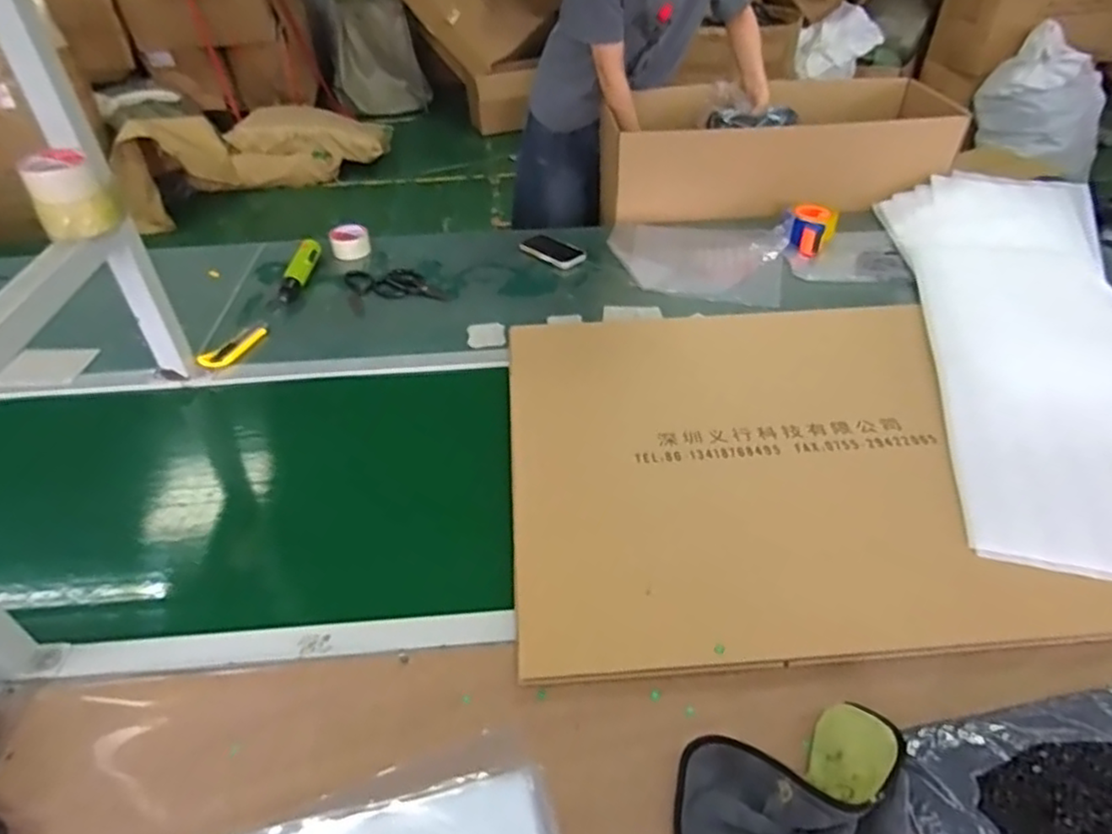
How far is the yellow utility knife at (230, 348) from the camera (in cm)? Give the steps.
Edges: (200, 366), (268, 331)
Physical size across the view ~ 14.2 cm
Size in the image = sqrt((268 - 200)**2 + (366 - 331)**2) = 76 px
Focal length ~ 670 px
Distance from the camera = focal length * physical size / size in the image = 670 * 14.2 / 76 = 125.2 cm
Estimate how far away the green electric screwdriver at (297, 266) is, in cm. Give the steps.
Edges: (315, 240), (282, 302)
Physical size across the view ~ 14.9 cm
Size in the image = sqrt((315 - 282)**2 + (302 - 240)**2) = 70 px
Distance from the camera = focal length * physical size / size in the image = 670 * 14.9 / 70 = 142.6 cm
